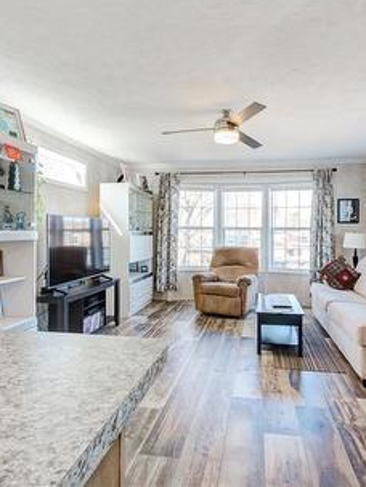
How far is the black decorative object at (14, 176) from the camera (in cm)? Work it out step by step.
Endpoints: (15, 161), (14, 190)
Physical span: about 25.1 cm
Span in the image = sqrt((15 - 14)^2 + (190 - 161)^2) = 29 px
Focal length: about 360 px
Depth = focal length * physical span / span in the image = 360 * 25.1 / 29 = 311.6 cm
